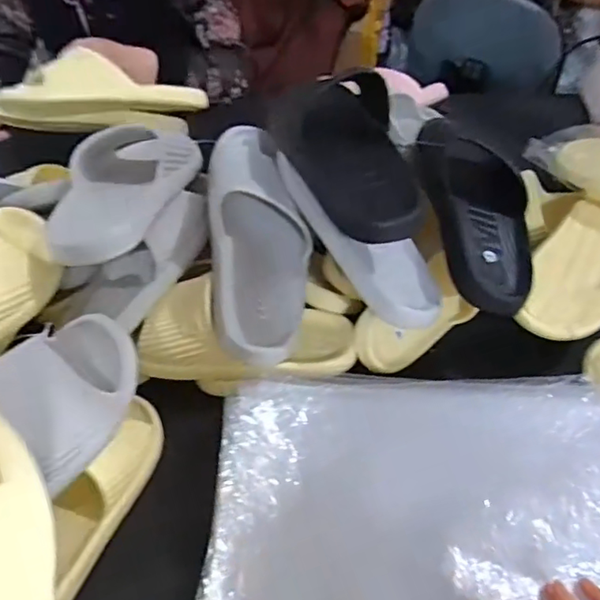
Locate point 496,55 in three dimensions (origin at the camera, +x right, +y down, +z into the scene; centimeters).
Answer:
(45.8, -54.4, 133.1)

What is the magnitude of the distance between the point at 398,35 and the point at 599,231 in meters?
1.88

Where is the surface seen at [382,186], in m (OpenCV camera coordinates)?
(0.079, -0.098, 0.524)

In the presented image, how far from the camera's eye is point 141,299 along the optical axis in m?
0.61

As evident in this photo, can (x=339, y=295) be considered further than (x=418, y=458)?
Yes

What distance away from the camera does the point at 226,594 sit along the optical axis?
0.42m

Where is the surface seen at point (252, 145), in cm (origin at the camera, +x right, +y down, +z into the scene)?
(-4.6, -16.1, 66.1)

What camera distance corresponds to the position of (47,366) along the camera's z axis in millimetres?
498

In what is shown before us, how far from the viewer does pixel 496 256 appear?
551 mm

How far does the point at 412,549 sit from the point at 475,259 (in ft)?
0.94

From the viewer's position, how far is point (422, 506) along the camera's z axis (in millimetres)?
452

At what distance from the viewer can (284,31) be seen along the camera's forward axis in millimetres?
1494

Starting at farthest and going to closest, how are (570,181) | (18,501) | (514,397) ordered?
(570,181) → (514,397) → (18,501)

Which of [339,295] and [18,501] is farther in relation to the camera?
[339,295]

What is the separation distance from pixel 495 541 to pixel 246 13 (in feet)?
4.62

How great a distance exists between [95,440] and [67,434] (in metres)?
0.02

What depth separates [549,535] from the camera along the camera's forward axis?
420 mm

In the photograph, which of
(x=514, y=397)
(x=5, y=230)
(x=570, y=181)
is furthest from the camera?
(x=570, y=181)

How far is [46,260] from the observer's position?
59.5cm

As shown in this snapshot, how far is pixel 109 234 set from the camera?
0.57m

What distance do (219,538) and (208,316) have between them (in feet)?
0.72

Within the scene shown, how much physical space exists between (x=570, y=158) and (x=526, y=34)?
691 mm

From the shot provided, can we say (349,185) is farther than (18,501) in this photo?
Yes
